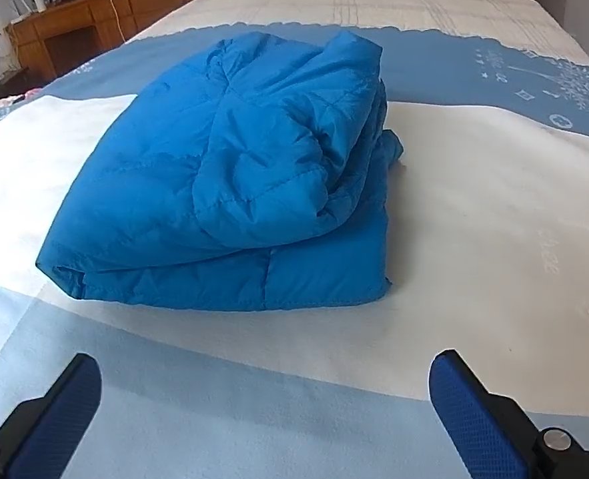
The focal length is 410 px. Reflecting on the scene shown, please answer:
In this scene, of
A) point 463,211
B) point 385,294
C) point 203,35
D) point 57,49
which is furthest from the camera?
point 57,49

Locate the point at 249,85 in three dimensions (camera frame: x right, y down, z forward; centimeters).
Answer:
(-3.4, -11.9, 30.1)

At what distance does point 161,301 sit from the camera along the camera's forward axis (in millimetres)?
257

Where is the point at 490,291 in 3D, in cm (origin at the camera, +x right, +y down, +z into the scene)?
(14.3, 3.7, 27.5)

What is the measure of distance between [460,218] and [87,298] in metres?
0.29

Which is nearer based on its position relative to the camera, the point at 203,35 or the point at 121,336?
the point at 121,336

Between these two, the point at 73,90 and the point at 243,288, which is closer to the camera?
the point at 243,288

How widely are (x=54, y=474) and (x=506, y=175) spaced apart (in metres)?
0.41

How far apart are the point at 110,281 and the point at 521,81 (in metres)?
0.57

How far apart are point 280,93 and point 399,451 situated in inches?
9.57

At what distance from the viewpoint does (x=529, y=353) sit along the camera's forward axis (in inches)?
9.32

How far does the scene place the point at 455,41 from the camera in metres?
0.62

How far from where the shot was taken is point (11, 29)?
2158mm

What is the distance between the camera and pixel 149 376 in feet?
0.79

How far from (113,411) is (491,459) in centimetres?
22.5

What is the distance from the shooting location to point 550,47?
0.61 meters

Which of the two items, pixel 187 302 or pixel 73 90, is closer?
pixel 187 302

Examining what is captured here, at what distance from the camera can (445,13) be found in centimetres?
75.0

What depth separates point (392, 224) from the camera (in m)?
0.33

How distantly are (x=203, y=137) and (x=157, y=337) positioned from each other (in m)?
0.14

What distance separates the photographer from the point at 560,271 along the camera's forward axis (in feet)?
0.91

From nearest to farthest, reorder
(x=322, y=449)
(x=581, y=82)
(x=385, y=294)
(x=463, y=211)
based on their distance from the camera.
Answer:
(x=322, y=449) < (x=385, y=294) < (x=463, y=211) < (x=581, y=82)

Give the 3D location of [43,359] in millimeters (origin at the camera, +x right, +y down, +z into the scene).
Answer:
(-184, 90, 255)
